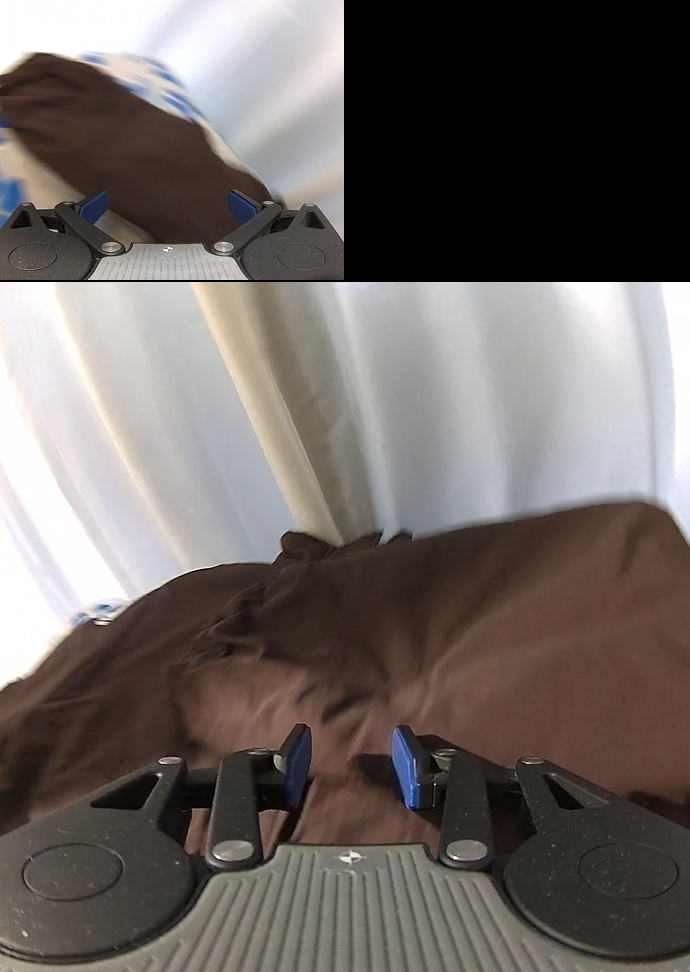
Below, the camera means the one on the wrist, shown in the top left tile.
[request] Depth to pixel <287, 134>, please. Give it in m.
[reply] 0.45 m.
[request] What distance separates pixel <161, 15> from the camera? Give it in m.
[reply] 0.43 m.
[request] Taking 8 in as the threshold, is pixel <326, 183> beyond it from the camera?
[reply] Yes.
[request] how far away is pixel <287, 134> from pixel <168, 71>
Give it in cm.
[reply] 36 cm.
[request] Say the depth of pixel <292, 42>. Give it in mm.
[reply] 341 mm.
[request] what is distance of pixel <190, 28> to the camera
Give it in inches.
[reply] 17 in.
